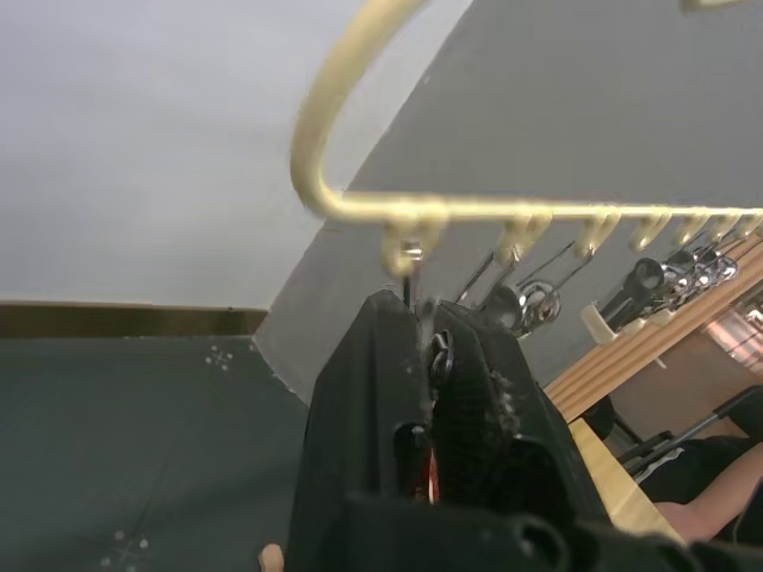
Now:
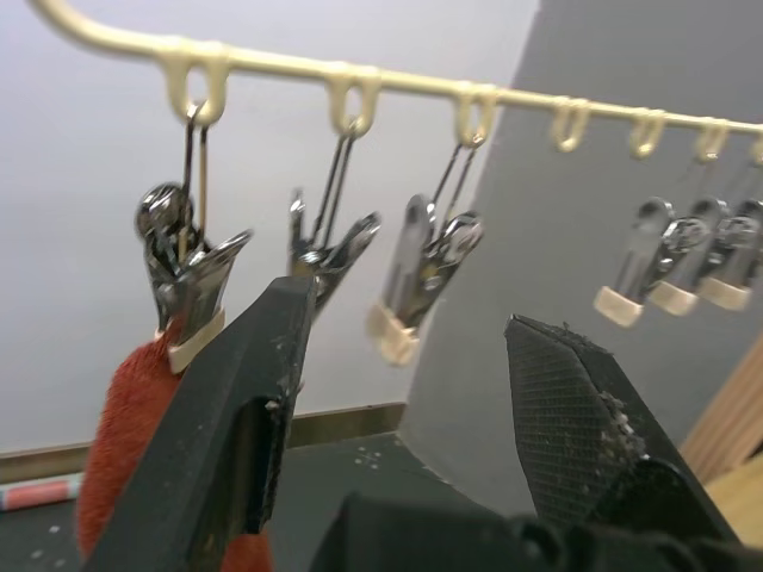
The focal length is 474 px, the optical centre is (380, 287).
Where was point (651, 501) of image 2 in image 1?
on the gripper
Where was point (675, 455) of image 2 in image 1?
on the gripper
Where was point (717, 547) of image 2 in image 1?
on the gripper
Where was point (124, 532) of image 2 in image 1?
on the gripper
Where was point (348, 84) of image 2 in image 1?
moved
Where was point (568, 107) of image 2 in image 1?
moved
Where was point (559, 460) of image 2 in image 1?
on the gripper
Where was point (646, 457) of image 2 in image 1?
on the gripper
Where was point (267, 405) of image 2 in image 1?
on the gripper
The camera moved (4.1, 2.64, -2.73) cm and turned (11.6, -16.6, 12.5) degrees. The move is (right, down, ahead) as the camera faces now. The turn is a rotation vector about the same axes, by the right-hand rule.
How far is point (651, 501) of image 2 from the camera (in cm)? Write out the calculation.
In image 1: it moves with the camera, so can't triangulate
Depth ≈ 6.2 cm
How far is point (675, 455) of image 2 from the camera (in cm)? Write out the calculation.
In image 1: it moves with the camera, so can't triangulate
Depth ≈ 6.3 cm
